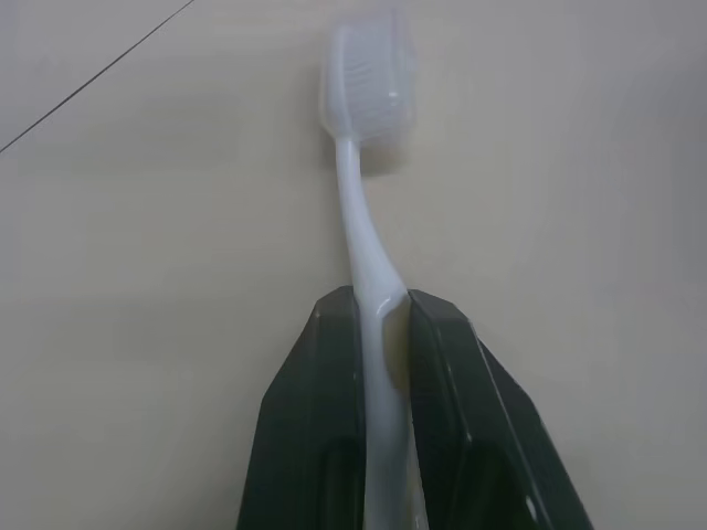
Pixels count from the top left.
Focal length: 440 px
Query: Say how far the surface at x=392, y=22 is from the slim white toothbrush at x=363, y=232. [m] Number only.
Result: 0.061
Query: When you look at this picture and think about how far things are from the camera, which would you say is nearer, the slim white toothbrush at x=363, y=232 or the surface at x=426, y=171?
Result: slim white toothbrush at x=363, y=232
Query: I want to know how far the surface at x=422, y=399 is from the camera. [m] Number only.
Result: 0.071
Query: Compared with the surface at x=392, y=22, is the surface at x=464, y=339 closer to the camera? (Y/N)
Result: Y
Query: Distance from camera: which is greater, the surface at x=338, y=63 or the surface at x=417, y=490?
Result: surface at x=338, y=63
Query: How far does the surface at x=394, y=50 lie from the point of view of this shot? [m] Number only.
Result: 0.112
